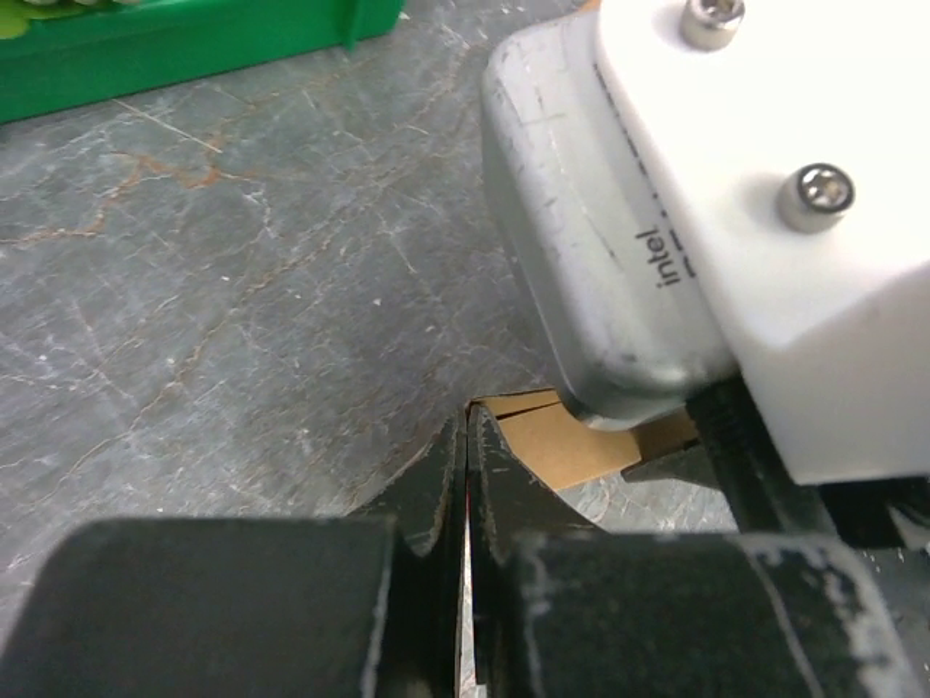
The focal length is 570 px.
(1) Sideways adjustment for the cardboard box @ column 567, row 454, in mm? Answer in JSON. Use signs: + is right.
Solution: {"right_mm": 31}
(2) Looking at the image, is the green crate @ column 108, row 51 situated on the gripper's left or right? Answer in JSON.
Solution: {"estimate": "left"}
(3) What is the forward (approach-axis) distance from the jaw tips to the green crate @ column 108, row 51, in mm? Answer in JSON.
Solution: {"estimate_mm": 131}
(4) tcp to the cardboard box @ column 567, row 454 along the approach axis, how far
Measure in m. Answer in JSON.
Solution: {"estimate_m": 0.006}
